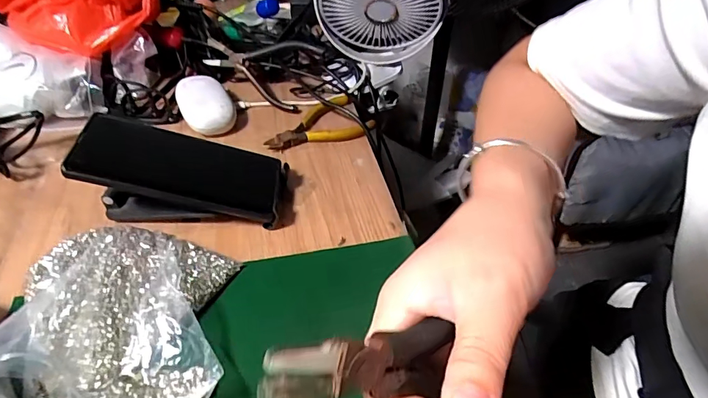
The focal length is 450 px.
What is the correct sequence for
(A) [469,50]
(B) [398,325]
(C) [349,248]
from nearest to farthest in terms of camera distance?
(B) [398,325], (C) [349,248], (A) [469,50]

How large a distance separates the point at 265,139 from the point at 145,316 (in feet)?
0.800

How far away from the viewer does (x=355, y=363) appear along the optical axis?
157 mm

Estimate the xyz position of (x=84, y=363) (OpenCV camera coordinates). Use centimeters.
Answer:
(-17.2, 10.4, 28.6)

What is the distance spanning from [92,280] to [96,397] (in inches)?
3.10

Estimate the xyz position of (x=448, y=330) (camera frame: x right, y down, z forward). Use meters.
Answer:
(0.036, 0.051, 0.173)

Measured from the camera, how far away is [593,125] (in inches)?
11.97

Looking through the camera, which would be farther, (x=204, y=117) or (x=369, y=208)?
(x=204, y=117)

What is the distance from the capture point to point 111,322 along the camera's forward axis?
0.982ft

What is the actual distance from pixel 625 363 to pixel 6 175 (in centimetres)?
55.7

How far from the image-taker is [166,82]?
1.847ft

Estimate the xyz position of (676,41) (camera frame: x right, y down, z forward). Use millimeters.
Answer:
(173, -85, 242)

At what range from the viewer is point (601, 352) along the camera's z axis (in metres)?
0.336

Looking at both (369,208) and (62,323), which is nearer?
(62,323)

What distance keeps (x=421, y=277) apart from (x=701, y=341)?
139mm

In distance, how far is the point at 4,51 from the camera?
0.496 m

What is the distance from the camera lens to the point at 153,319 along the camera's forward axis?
1.003 feet

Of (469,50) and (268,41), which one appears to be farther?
(469,50)

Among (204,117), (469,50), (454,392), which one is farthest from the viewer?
(469,50)

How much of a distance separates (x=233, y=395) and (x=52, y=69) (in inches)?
15.88

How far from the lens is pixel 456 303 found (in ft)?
0.553

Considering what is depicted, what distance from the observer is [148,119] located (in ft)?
1.663

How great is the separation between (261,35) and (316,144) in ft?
0.695
